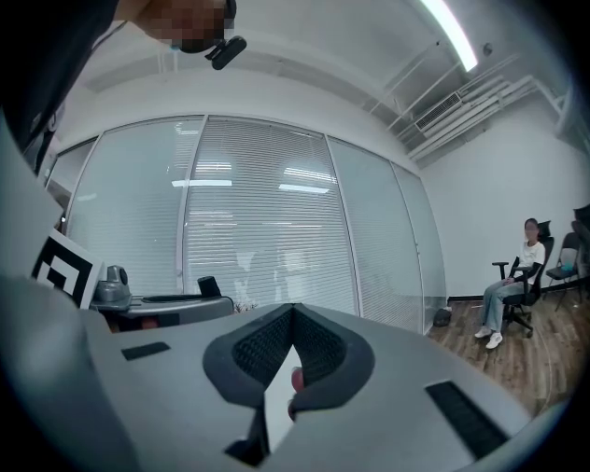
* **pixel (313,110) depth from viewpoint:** 1.305 m
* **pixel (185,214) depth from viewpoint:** 0.691 m
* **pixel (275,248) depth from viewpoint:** 0.833 m
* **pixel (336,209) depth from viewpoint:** 1.049 m
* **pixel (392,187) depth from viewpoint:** 1.444 m
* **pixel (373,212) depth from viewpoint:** 1.200 m
